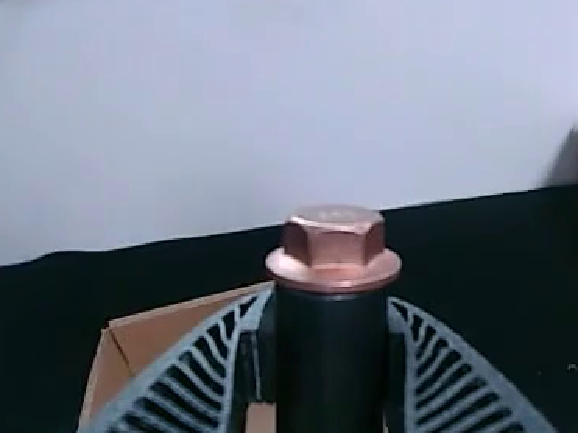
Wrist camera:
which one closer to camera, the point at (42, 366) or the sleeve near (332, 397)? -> The sleeve near (332, 397).
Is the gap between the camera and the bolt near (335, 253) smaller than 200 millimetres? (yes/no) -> Yes.
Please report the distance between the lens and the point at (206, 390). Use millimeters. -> 105 millimetres.
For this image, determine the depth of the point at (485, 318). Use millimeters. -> 417 millimetres.
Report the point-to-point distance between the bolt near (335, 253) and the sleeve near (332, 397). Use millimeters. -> 24 millimetres.
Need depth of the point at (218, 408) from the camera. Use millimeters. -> 103 millimetres.
